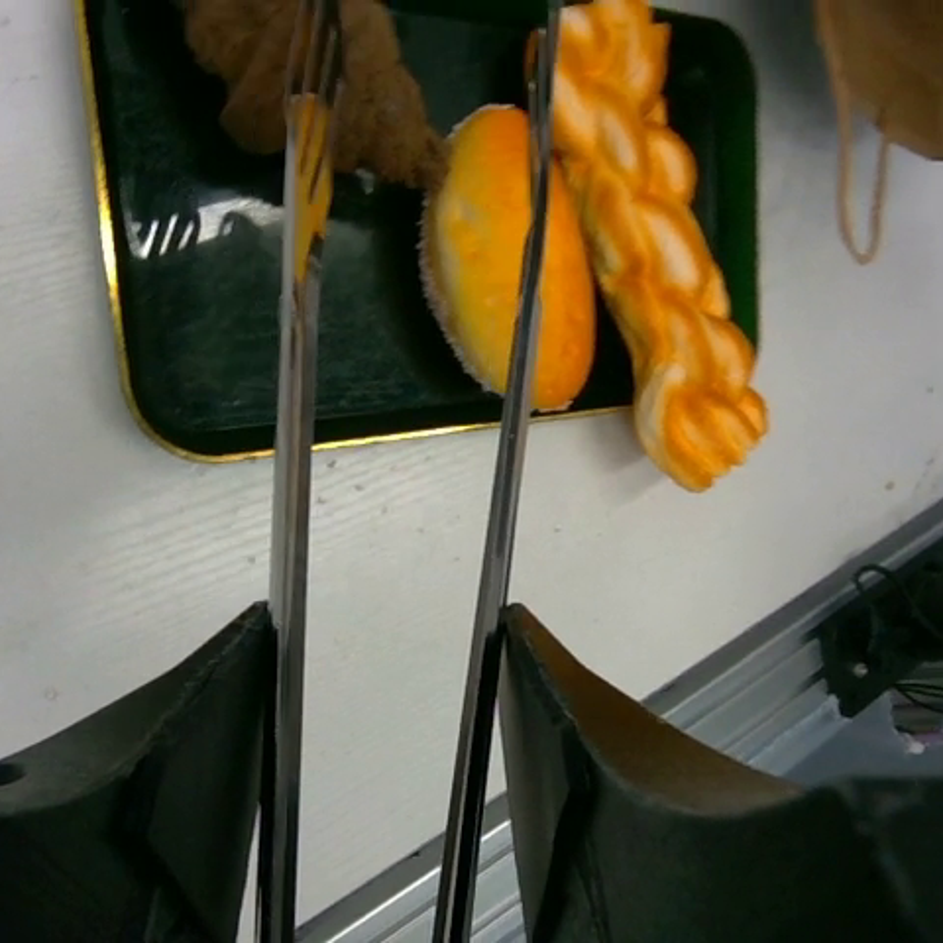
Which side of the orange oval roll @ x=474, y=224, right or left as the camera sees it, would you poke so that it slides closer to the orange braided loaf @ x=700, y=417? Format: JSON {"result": "left"}
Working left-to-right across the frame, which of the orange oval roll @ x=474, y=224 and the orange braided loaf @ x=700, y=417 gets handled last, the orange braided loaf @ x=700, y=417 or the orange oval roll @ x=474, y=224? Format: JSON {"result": "the orange braided loaf"}
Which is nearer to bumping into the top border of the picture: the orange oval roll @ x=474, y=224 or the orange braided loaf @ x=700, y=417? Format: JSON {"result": "the orange oval roll"}
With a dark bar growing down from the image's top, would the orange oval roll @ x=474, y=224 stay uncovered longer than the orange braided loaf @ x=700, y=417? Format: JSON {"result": "no"}
